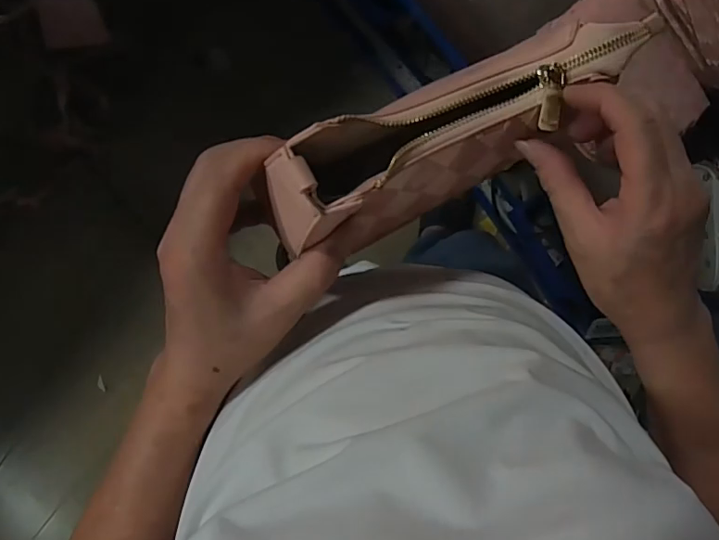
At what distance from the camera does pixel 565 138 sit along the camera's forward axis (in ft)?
0.930

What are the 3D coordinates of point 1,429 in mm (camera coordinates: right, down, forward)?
(-999, 359, 1295)

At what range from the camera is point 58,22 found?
26.45 inches

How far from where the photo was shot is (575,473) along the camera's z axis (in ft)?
0.665

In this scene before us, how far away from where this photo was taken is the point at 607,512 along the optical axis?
0.596ft

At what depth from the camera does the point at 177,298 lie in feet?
0.911

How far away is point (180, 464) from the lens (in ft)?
0.999

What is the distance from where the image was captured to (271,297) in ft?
0.927

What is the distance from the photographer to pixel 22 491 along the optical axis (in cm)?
134.6

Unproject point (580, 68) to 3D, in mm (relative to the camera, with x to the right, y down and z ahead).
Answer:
(103, -106, 258)

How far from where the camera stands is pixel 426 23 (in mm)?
759

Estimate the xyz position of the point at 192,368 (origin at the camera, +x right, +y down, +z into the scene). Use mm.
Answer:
(-90, 49, 291)
